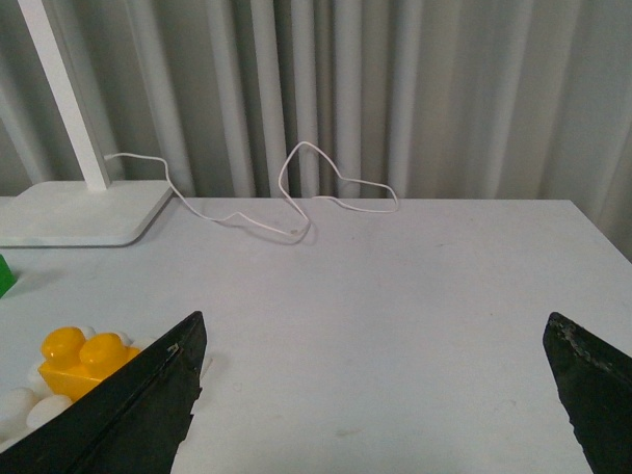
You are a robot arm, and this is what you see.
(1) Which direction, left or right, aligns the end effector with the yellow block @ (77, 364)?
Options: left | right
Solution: left
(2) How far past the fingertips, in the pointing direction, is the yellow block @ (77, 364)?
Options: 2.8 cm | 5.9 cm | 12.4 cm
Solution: 12.4 cm
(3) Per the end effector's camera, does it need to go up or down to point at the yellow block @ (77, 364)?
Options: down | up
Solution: down
